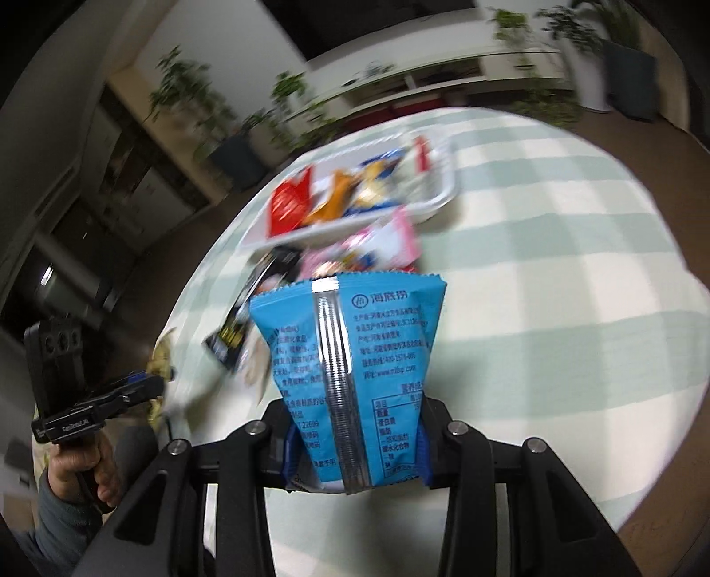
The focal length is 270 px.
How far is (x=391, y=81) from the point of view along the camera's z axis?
1.44 meters

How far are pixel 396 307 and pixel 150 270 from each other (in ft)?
13.29

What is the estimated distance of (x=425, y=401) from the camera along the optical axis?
94 mm

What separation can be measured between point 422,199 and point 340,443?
0.21 metres

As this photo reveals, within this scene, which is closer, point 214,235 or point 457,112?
point 457,112

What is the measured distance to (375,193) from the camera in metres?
0.25

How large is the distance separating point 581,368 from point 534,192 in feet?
0.56

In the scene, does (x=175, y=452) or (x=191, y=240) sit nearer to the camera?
(x=175, y=452)

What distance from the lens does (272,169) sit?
2.09 meters

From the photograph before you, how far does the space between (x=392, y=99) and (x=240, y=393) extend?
196.0 centimetres

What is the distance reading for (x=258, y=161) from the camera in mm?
2101

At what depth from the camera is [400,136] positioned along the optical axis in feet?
1.06

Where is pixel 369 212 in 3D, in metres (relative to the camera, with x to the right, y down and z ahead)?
(0.014, -0.091, 0.250)

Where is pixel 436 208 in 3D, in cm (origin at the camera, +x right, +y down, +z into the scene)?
(6.7, -8.2, 20.6)

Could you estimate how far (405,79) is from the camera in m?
1.41

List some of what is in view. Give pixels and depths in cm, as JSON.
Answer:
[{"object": "long black packet", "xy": [242, 323], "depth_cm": 24.5}, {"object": "blue snack bag", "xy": [351, 372], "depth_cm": 8.4}]

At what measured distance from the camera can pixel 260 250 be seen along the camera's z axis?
0.32m

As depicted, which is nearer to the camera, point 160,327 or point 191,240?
point 160,327
